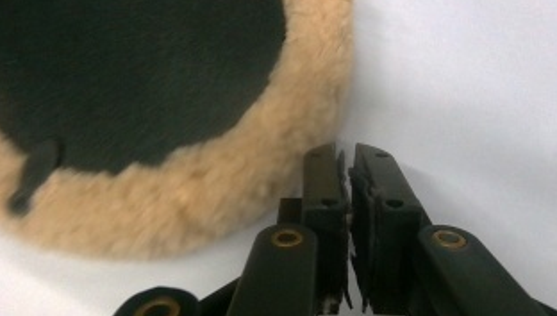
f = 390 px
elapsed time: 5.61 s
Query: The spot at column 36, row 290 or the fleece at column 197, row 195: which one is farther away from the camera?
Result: the spot at column 36, row 290
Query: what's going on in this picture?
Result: a black two-fingered gripper is over a white surface, next to a rounded item with a dark middle and a fluffy tan border.
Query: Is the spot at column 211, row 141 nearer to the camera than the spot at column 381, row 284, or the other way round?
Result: the spot at column 381, row 284
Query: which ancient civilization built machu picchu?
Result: the inca
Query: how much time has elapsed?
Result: 5.61 s
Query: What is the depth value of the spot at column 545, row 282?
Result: 10.6 centimetres
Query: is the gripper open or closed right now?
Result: closed, or very nearly
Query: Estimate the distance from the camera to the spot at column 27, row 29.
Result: 11.9 centimetres
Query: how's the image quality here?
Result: a bit blurry and grainy
